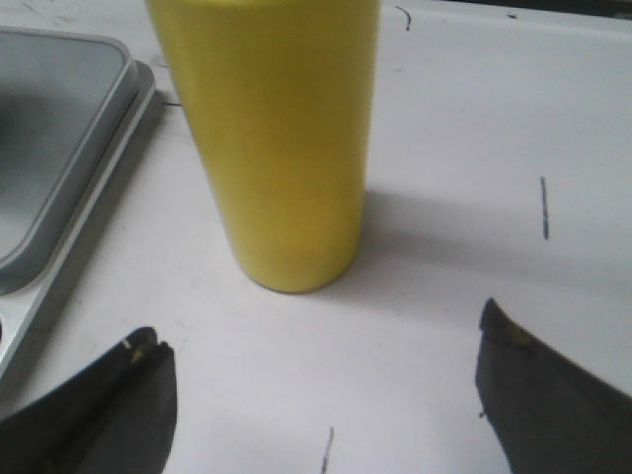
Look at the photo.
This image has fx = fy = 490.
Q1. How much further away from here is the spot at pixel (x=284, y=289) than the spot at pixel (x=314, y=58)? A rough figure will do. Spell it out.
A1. Ten centimetres

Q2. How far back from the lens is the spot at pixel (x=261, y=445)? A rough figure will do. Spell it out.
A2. Nineteen centimetres

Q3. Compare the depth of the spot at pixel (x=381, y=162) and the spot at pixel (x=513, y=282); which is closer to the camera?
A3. The spot at pixel (x=513, y=282)

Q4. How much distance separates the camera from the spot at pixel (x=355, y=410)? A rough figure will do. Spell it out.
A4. Nineteen centimetres

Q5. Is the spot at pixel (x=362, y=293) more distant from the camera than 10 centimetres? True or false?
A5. True

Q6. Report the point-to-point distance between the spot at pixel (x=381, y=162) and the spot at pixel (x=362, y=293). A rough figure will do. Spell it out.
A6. Eight centimetres

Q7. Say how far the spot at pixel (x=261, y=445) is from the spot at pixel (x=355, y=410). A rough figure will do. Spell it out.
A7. Four centimetres

